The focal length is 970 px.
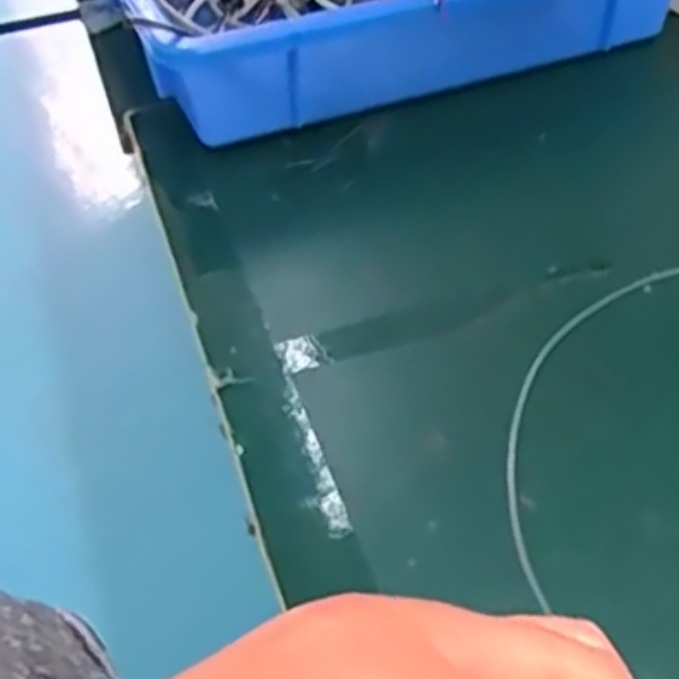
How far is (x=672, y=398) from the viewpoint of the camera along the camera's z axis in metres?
0.464

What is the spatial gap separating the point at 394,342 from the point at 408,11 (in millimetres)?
204

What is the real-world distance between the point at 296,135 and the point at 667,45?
27.4 centimetres

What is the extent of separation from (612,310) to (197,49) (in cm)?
26.5

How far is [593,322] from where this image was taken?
1.643 feet

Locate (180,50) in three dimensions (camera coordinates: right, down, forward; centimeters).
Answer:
(-8.5, -15.6, 53.8)

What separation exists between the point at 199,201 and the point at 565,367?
234 millimetres

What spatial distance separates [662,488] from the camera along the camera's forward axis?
17.01 inches

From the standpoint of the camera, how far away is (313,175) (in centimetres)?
58.6

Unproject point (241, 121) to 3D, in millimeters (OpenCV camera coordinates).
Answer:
(-57, -128, 581)

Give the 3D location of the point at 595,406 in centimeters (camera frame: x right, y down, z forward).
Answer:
(12.4, 3.3, 46.2)

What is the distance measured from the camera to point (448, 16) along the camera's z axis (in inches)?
22.56

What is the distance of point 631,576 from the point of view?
15.96 inches

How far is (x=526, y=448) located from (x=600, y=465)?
3.5 cm

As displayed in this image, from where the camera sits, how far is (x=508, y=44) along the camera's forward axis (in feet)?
2.012

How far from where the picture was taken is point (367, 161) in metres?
0.592

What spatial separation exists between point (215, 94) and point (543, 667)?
44.7cm

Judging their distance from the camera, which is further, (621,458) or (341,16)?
(341,16)

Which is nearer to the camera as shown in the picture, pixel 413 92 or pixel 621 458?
pixel 621 458

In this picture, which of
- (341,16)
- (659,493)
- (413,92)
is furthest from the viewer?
(413,92)

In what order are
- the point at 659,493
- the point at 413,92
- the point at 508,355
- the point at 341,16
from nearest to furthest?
1. the point at 659,493
2. the point at 508,355
3. the point at 341,16
4. the point at 413,92

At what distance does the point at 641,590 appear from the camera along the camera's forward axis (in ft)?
1.317
